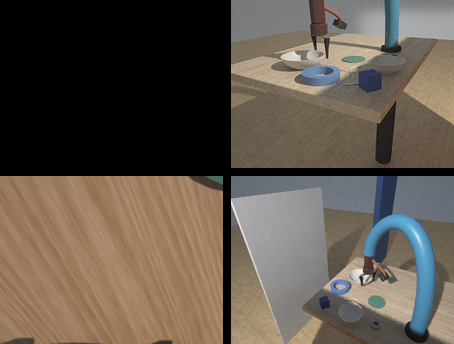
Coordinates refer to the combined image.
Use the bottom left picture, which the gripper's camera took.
Camera distance of pixel <158, 236>? In m, please. Number only.
0.122

Check: pixel <102, 221> nearer than 0.05 meters to camera? Write 1 for yes and 0 for no.
0

How far does pixel <186, 201> lie from the point of view of this shot? In m, please. Number only.
0.116

